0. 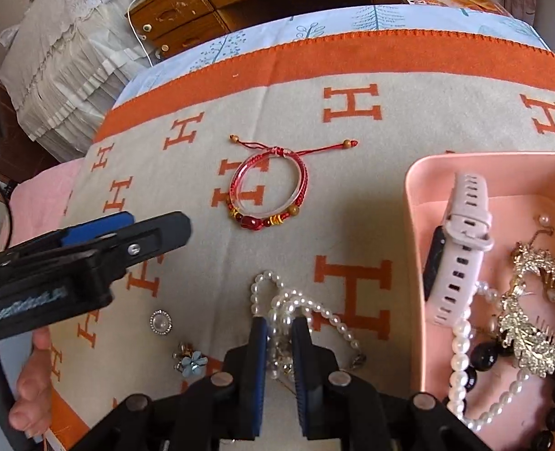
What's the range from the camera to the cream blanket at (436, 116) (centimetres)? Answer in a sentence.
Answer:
The camera is 16.7 cm from the cream blanket at (436, 116).
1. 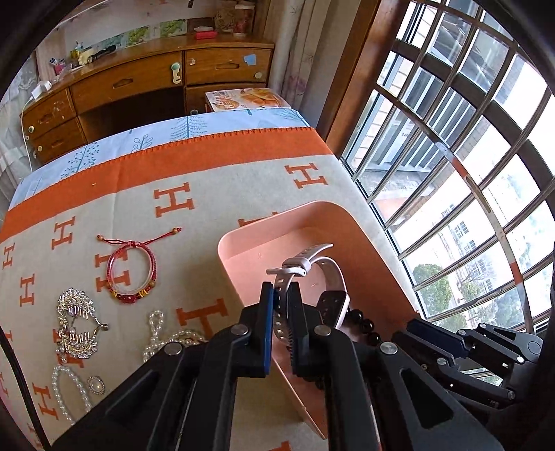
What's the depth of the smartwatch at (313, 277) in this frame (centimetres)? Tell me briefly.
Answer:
Depth: 20.7 cm.
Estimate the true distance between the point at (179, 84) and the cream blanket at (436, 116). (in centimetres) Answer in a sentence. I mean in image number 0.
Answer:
That's roughly 30.7 cm.
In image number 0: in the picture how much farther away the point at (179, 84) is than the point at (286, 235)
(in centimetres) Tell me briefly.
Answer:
Close to 14.4 cm.
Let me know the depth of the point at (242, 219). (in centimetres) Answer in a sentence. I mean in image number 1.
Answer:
I'd say 22.7 cm.
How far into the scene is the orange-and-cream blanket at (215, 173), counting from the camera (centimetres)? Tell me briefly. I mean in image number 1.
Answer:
25.5 cm, roughly.
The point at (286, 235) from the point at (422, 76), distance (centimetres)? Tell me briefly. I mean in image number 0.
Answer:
17.5 cm or so.
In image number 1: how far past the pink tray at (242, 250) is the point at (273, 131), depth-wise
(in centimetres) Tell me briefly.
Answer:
Estimated 12.1 cm.
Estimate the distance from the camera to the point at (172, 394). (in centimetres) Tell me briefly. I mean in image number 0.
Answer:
About 16.6 cm from the camera.
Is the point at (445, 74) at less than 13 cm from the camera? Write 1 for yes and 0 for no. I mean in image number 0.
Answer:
0
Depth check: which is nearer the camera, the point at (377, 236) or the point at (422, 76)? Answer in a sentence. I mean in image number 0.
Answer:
The point at (377, 236) is closest.
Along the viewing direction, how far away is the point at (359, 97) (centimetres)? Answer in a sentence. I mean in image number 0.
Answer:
The camera is 19.9 cm from the point at (359, 97).
